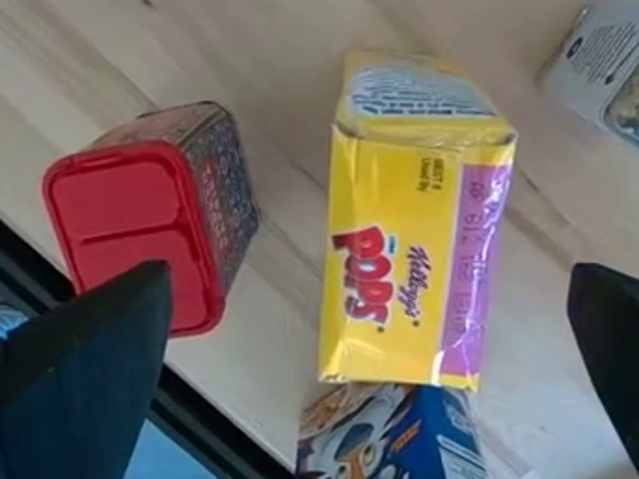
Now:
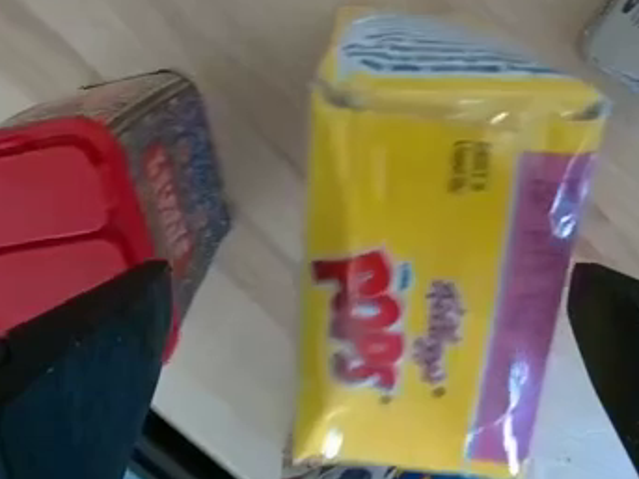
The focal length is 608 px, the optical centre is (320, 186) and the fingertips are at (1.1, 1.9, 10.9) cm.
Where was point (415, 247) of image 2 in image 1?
[398, 225]
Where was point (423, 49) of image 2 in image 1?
[404, 98]
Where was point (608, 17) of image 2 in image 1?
[557, 60]
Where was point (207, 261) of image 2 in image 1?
[242, 254]
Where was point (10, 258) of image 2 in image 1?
[103, 244]
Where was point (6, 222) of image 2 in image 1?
[102, 217]
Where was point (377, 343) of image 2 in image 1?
[375, 289]
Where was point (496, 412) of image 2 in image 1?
[455, 337]
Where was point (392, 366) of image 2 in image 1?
[385, 305]
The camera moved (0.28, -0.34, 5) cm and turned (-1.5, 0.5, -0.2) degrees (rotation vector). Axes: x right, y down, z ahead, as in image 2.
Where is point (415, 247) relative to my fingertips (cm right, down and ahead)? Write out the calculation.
In image 1: (398, 225)
Lens distortion: small
Corrected for the turn = (398, 225) rotated by (1.5, -0.5, 0.2) degrees = (392, 209)
Parallax in y = 209 − 247 = -38 px
Pixels from centre = 209 − 186 = 23 px
Depth = (focal length × move down − pixels from centre × move ahead) / parallax = (608 × (-0.34) − 23 × 5) / (-38) = (-206.72 − 115) / (-38) = -321.72 / (-38) = 8.5 cm
Right of the camera = (x − centre x) × depth / focal length = (415 − 320) × 8.5 / 608 = 1.3 cm
Down from the camera = (y − centre y) × depth / focal length = (247 − 186) × 8.5 / 608 = 0.9 cm
From the fingertips = (right, down, depth) − fingertips = (1.3, 0.9, 8.5) − (1.1, 1.9, 10.9) = (0.2, -1.0, -2.4) cm
Is that point where the fingertips would close? maybe
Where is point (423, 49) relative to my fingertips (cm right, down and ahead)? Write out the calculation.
In image 1: (404, 98)
Lens distortion: small
Corrected for the turn = (404, 98) rotated by (1.5, -0.5, 0.2) degrees = (399, 82)
Parallax in y = 82 − 49 = 33 px
Pixels from centre = 82 − 186 = -104 px
Depth = (focal length × move down − pixels from centre × move ahead) / parallax = (608 × (-0.34) − (-104) × 5) / 33 = (-206.72 − (-520)) / 33 = 313.28 / 33 = 9.5 cm
Right of the camera = (x − centre x) × depth / focal length = (423 − 320) × 9.5 / 608 = 1.6 cm
Down from the camera = (y − centre y) × depth / focal length = (49 − 186) × 9.5 / 608 = -2.1 cm
From the fingertips = (right, down, depth) − fingertips = (1.6, -2.1, 9.5) − (1.1, 1.9, 10.9) = (0.5, -4.0, -1.4) cm
Is that point where the fingertips would close? no
